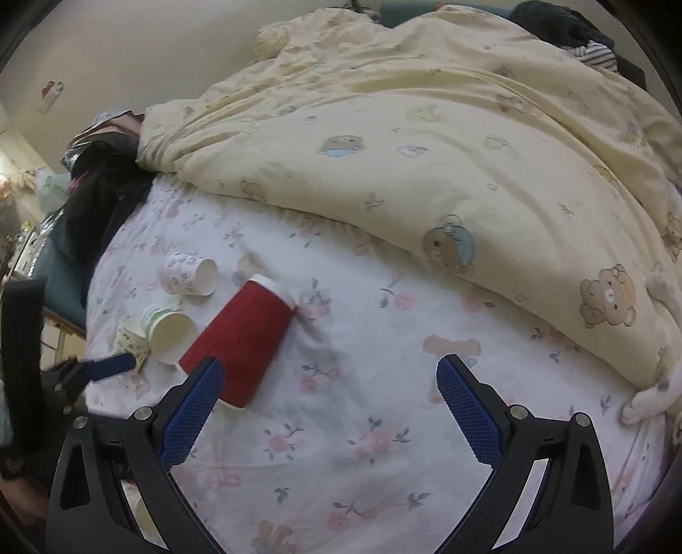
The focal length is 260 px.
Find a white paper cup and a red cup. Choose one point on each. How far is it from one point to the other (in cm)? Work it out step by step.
White paper cup: pixel (186, 274), depth ≈ 32.2 cm
Red cup: pixel (245, 335), depth ≈ 23.8 cm
Offset in the image plane ≈ 13.3 cm
Depth offset = 32.2 - 23.8 = 8.4 cm
Distance = √(offset in the image plane² + depth offset²) = √(13.3² + 8.4²) = 15.7 cm
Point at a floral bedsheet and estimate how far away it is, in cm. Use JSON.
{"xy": [346, 453], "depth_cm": 20.4}
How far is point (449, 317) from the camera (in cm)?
22.4
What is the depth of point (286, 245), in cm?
33.3
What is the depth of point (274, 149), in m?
0.332
